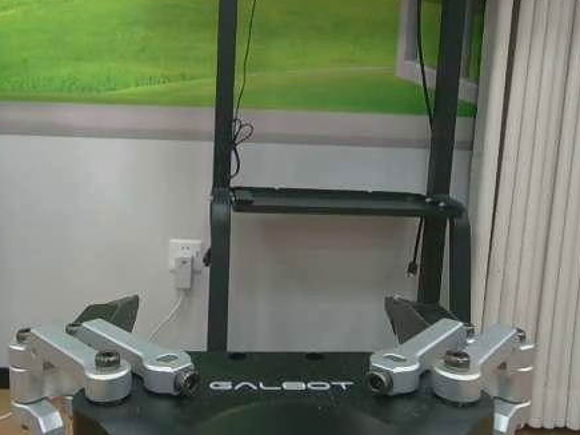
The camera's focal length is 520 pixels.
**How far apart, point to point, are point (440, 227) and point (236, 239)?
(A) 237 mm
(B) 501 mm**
(B) 501 mm

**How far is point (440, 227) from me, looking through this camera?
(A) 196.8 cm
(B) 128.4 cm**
(B) 128.4 cm

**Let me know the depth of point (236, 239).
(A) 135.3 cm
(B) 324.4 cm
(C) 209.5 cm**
(A) 135.3 cm

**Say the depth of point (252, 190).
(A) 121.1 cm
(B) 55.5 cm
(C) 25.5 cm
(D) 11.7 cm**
(A) 121.1 cm

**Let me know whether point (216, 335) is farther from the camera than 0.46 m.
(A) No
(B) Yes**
(B) Yes

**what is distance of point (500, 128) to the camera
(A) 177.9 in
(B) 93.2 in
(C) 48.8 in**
(C) 48.8 in

